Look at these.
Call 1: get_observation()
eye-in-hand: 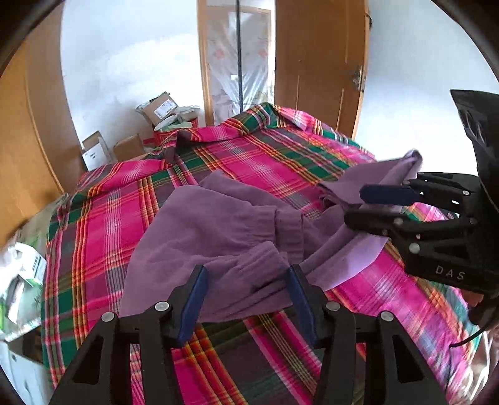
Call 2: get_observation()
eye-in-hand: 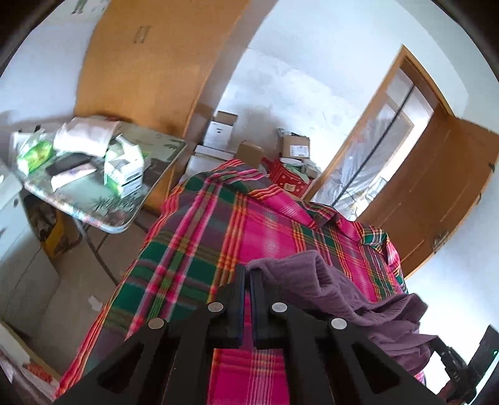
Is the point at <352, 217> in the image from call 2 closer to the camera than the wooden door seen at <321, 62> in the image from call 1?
nope
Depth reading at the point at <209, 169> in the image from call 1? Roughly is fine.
35 cm
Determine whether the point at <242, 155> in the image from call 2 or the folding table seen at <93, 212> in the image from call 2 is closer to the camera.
the folding table seen at <93, 212> in the image from call 2
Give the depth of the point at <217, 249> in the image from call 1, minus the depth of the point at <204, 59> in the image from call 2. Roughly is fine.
-38 cm
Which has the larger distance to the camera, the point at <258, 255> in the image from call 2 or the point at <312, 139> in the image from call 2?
the point at <312, 139> in the image from call 2
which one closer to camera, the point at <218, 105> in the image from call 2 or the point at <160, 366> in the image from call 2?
the point at <160, 366> in the image from call 2
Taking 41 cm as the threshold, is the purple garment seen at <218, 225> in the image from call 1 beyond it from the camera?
nope
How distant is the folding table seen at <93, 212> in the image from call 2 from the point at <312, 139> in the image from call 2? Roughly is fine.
137 cm
